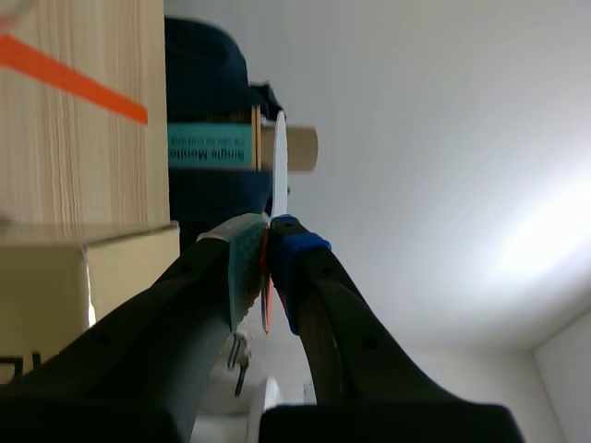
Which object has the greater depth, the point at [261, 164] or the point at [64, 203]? The point at [261, 164], it's more distant.
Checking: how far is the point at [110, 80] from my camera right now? Estimated at 0.327 meters.
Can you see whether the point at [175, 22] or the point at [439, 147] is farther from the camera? The point at [439, 147].
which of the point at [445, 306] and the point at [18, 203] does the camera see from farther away The point at [445, 306] is more distant.
